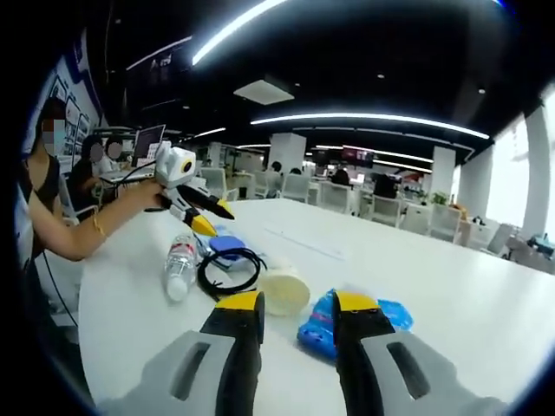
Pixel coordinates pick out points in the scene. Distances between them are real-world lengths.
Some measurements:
* **distance between pixel 200,217 and pixel 192,143:** 5.92m
* **pixel 362,209 depth value:** 2.72m
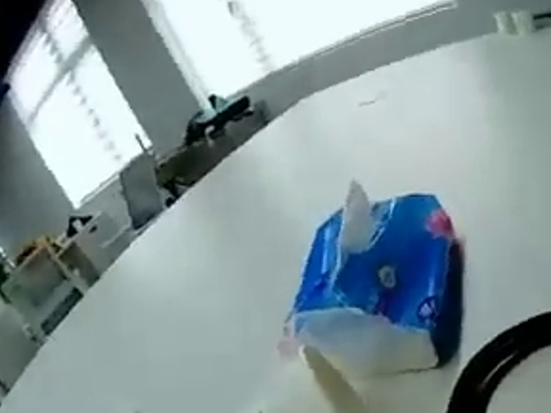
* **distance between pixel 398,350 and pixel 64,371:** 0.57m
* **pixel 165,155 depth value:** 2.75m
